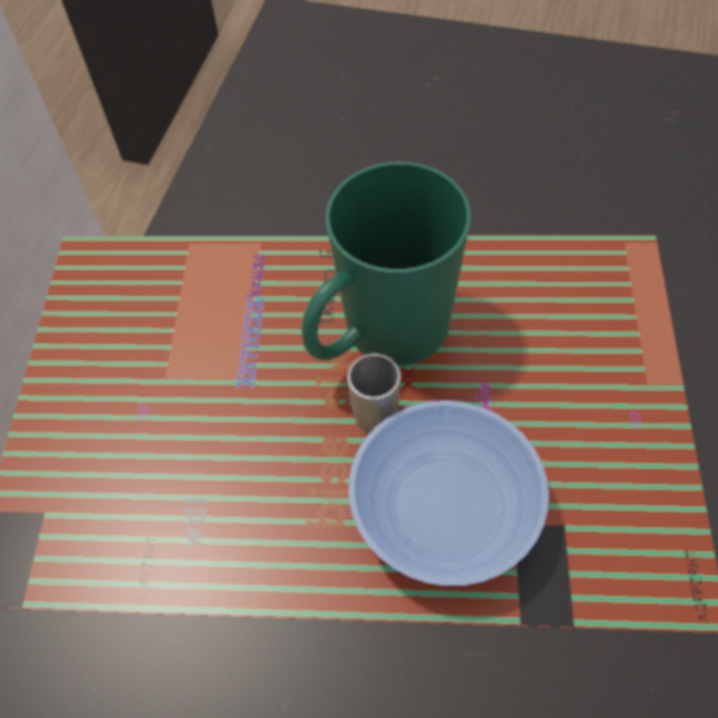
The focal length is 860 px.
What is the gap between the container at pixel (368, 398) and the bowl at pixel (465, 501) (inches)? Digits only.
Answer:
0.2
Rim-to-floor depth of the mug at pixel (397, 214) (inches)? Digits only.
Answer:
4.0
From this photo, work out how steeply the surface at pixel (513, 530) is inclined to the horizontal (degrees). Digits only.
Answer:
49
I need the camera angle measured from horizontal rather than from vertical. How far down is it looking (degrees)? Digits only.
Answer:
58
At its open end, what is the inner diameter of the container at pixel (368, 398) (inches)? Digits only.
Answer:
1.1
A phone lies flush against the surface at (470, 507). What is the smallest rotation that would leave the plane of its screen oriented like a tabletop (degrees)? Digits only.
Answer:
0
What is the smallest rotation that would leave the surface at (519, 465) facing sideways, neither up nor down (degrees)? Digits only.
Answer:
33
